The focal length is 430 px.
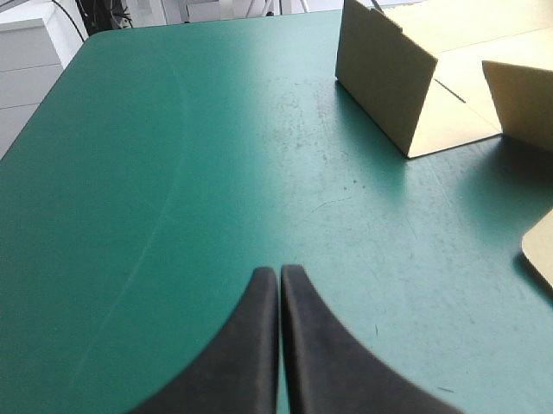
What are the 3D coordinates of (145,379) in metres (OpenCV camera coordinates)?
(-0.081, 0.124, 0.275)

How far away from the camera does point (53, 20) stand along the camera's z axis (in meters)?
1.334

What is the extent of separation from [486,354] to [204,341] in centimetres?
18.1

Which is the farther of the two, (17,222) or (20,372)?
(17,222)

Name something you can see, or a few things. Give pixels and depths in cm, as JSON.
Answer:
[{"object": "brown cardboard box", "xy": [389, 86], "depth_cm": 41.8}]

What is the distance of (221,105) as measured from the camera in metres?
0.521

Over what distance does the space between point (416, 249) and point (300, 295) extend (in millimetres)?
263

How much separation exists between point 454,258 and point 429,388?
10.6cm

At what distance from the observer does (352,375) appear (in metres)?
0.067

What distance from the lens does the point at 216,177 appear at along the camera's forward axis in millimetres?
420

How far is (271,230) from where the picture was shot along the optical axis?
0.362 metres

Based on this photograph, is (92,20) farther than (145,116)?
Yes

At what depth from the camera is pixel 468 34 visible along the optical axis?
61.1 cm

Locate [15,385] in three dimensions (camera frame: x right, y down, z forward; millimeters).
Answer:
(-167, 130, 279)

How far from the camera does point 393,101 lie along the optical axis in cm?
41.8

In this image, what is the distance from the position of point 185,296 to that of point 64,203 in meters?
0.172

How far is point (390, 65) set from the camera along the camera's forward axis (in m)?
0.407

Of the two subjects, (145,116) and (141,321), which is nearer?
(141,321)
